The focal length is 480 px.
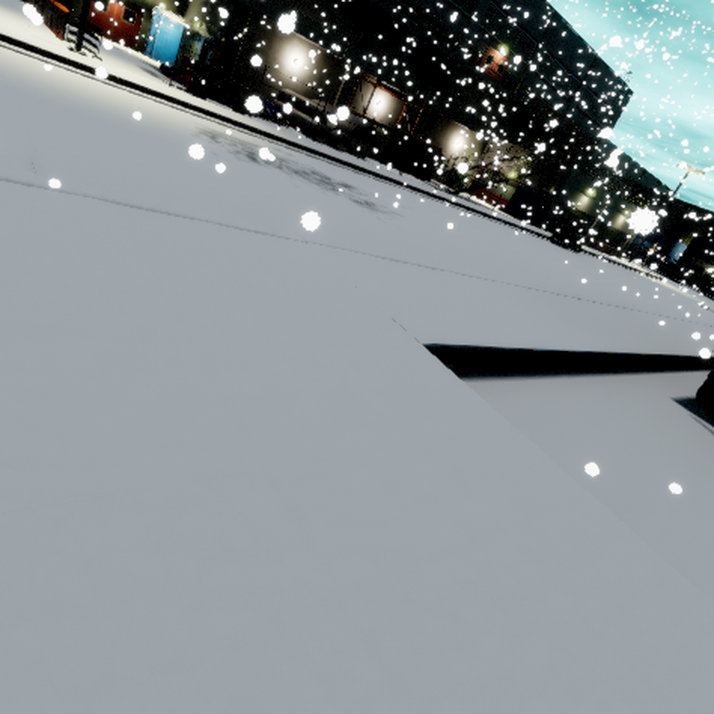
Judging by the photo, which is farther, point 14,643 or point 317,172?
point 317,172

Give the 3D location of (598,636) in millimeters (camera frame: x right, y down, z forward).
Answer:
(1208, 1375, 2581)

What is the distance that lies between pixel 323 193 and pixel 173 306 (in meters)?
9.39

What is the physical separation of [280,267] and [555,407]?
157 inches

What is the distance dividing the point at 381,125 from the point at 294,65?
6.74 meters

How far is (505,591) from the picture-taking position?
8.41 feet

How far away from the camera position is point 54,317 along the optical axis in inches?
114

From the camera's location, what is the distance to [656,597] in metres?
3.07

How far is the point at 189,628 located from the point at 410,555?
111cm

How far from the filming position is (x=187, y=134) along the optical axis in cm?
1148

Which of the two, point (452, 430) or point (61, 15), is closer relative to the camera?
point (452, 430)

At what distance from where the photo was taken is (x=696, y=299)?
149 ft

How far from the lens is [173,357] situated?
3.04 meters

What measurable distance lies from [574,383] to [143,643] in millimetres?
7326

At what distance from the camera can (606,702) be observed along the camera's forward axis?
2.27 metres

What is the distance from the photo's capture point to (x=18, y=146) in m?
5.88

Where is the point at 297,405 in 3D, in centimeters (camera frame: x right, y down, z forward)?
(-39, 30, 317)

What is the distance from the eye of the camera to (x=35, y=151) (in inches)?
235

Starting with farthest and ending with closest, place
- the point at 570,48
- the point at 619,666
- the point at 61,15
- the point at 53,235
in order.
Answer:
the point at 570,48
the point at 61,15
the point at 53,235
the point at 619,666

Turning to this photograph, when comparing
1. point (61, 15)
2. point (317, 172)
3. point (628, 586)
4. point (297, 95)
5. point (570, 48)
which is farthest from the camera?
point (570, 48)

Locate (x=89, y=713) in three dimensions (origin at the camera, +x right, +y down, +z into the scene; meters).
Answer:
(-0.76, 0.99, 1.47)

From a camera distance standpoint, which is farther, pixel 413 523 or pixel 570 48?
pixel 570 48

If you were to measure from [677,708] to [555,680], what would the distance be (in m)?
0.67
